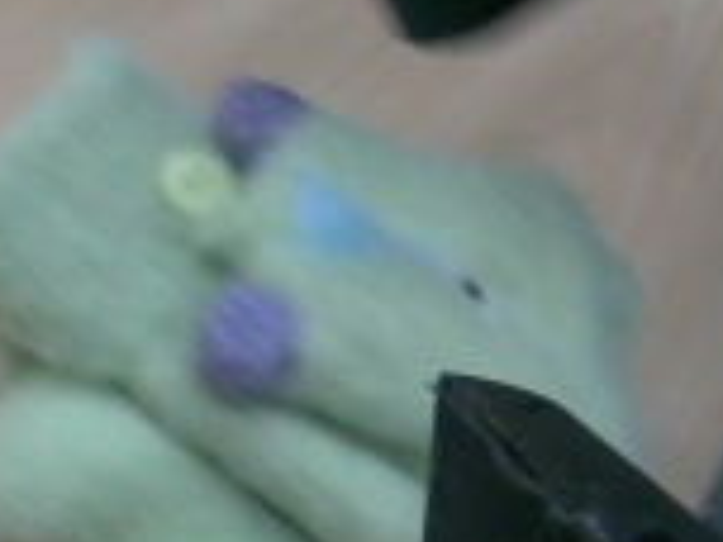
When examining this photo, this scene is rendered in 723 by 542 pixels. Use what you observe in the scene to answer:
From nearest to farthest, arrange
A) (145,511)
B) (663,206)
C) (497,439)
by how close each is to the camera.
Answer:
(497,439) → (145,511) → (663,206)

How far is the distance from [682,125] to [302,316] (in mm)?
175

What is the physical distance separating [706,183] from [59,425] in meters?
0.191

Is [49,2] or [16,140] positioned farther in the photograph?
[49,2]

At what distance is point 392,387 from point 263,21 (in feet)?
0.458

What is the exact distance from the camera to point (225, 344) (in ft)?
0.454

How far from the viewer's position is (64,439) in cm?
14.1

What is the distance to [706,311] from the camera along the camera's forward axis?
25.2cm

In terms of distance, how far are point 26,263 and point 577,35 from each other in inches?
7.75

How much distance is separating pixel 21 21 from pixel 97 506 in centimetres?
13.4

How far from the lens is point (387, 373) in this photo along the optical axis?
14.7 cm

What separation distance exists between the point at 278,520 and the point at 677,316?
0.130 m

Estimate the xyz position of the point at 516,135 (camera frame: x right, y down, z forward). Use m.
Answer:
(0.035, -0.032, 0.266)

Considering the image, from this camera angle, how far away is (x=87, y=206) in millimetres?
149

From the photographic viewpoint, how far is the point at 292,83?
0.819 feet

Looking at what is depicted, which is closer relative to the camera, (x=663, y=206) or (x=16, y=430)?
(x=16, y=430)

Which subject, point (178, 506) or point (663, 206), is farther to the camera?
point (663, 206)

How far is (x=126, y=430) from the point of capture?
0.143 meters

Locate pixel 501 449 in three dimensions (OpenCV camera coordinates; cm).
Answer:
(1.1, 1.5, 8.9)

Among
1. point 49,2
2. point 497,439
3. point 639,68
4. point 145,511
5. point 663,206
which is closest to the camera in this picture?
point 497,439

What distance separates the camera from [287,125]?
17.0 cm

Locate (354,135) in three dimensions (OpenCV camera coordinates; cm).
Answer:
(-0.2, -2.2, 17.8)

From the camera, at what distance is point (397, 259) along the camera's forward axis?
16.0 cm
